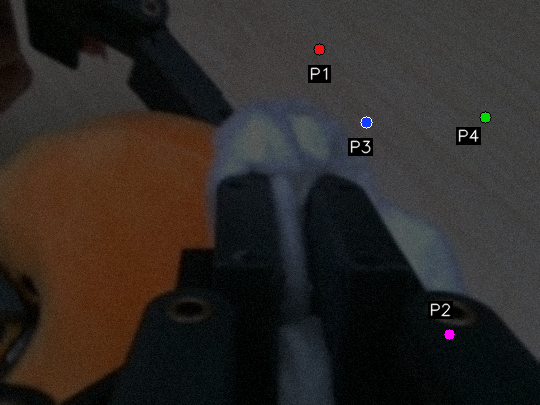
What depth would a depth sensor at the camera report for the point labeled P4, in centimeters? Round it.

Around 31 centimetres.

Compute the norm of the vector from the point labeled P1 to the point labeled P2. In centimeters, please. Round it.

Estimated: 31 centimetres.

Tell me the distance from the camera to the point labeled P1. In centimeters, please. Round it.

Approximately 35 centimetres.

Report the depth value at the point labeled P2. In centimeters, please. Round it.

Looks like 7 centimetres.

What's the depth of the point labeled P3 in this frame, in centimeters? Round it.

About 31 centimetres from the camera.

